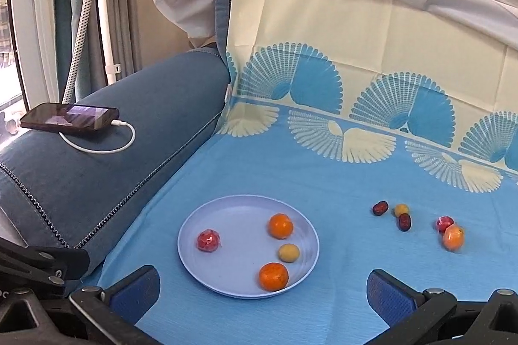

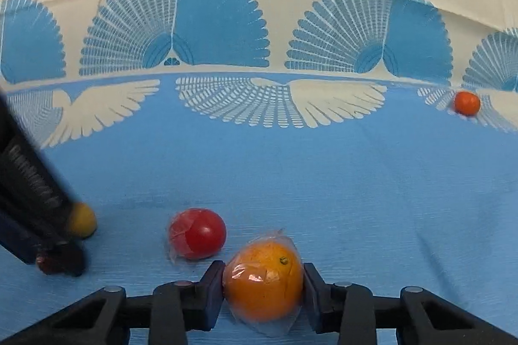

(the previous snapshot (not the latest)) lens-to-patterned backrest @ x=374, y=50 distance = 68.2cm
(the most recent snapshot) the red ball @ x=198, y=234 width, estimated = 3.3cm
